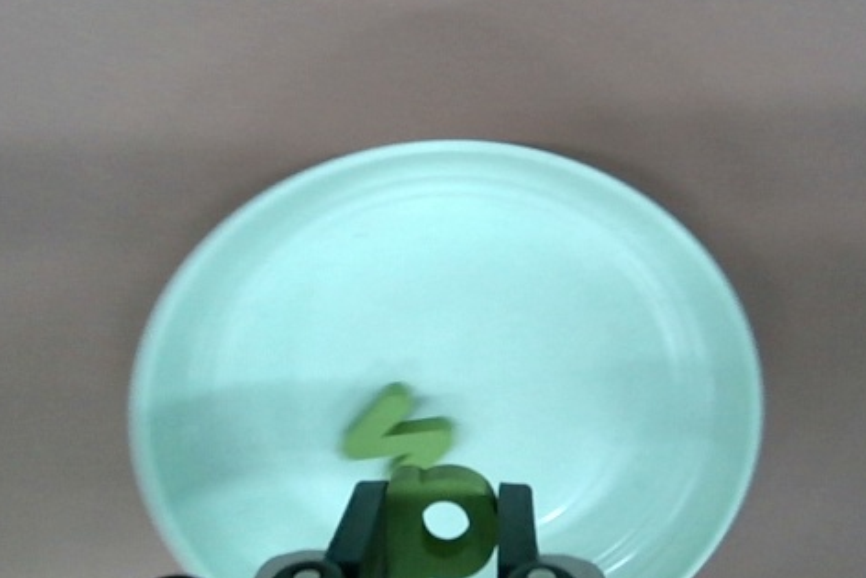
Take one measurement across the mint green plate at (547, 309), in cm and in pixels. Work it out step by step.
Actual size ~ 18.8 cm
Edge pixels: (135, 367), (758, 373)
Size in pixels = sqrt((758 - 135)**2 + (373 - 367)**2) = 623 px
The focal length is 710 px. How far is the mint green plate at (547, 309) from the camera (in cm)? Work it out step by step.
Distance = focal length * actual size / size in pixels = 710 * 18.8 / 623 = 21.4 cm
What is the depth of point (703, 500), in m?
0.245
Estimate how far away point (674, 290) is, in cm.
22.4
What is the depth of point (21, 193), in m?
0.217
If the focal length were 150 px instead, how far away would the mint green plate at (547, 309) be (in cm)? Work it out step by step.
Distance = focal length * actual size / size in pixels = 150 * 18.8 / 623 = 4.5 cm
